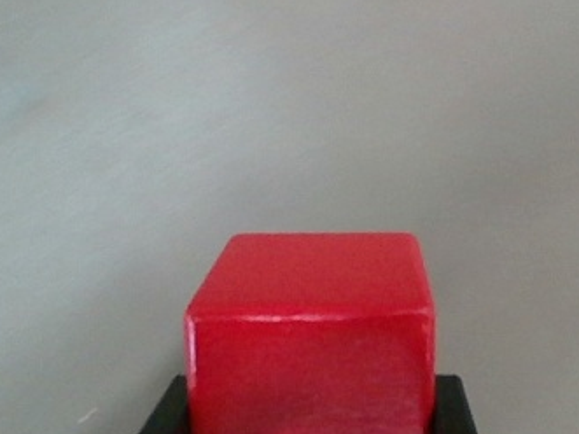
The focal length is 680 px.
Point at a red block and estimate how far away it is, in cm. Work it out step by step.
Position in the image: (306, 326)
Edges: (188, 377), (432, 377)
Apparent size = 432 - 188 = 244 px
Actual size ≈ 4.9 cm
Depth = focal length · actual size / apparent size = 680 · 4.9 / 244 = 13.7 cm
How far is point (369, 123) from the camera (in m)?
0.30
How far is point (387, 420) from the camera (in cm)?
13.7
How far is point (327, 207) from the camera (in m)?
0.29
